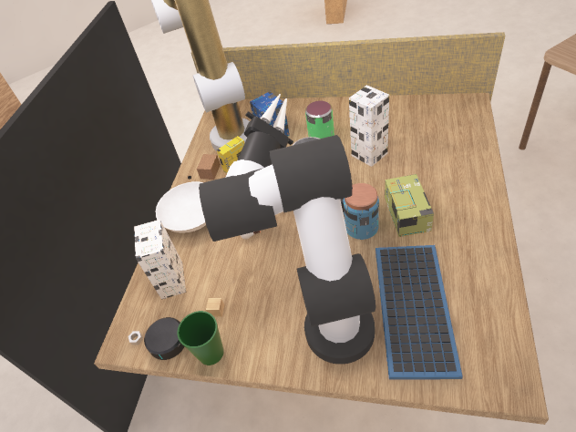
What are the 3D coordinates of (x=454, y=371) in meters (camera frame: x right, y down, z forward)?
(0.303, 0.283, 0.870)

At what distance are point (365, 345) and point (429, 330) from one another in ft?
0.435

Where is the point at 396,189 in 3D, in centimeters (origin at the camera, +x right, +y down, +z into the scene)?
(25.3, -6.3, 111.7)

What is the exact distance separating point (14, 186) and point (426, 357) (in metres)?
0.938

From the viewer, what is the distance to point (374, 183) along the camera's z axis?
122.7cm

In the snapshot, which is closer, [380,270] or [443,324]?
[443,324]

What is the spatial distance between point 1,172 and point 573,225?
1900 mm

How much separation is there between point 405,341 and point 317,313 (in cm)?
22.7

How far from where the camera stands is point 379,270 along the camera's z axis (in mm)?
1035

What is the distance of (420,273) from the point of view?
3.320ft

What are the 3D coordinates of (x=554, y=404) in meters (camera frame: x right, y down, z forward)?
(0.789, 0.558, 1.426)

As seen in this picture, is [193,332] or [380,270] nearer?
[193,332]

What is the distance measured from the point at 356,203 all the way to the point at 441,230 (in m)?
0.224

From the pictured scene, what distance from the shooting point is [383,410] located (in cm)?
147.4

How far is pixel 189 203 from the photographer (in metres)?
1.263

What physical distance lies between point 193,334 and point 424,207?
573 millimetres

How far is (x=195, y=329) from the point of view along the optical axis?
3.105 feet

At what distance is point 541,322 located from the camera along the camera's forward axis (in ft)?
5.238

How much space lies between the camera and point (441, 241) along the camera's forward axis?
108.1 centimetres

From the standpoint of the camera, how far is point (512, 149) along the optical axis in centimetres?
213.6

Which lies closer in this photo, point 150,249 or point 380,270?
point 150,249
